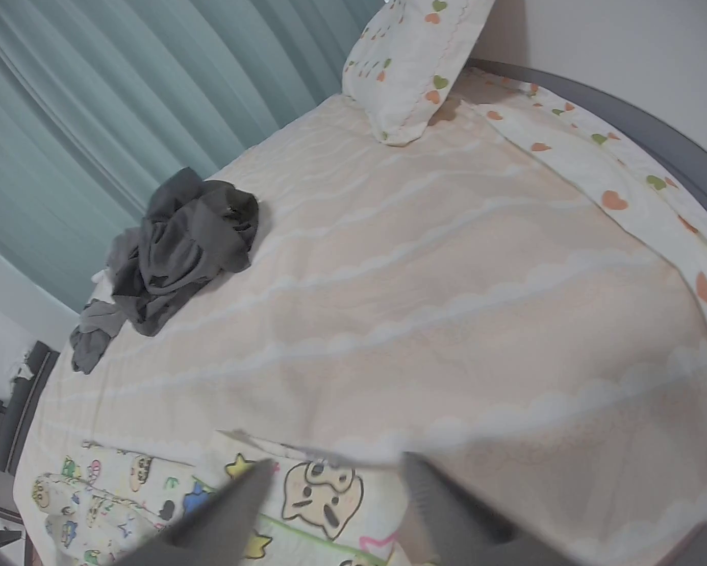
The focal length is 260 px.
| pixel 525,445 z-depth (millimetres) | 99 |
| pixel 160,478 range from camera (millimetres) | 154 |
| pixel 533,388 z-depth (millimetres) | 115 |
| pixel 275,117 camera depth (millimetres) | 1173 |
